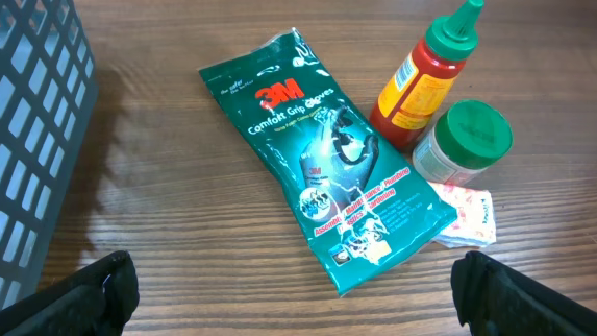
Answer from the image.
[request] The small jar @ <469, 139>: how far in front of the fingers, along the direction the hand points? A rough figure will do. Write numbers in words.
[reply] Twenty-one centimetres
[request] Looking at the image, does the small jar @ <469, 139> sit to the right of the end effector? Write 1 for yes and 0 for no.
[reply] 1
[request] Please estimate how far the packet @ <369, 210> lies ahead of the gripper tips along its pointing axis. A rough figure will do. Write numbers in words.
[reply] Nineteen centimetres
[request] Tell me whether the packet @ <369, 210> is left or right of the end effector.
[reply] Right
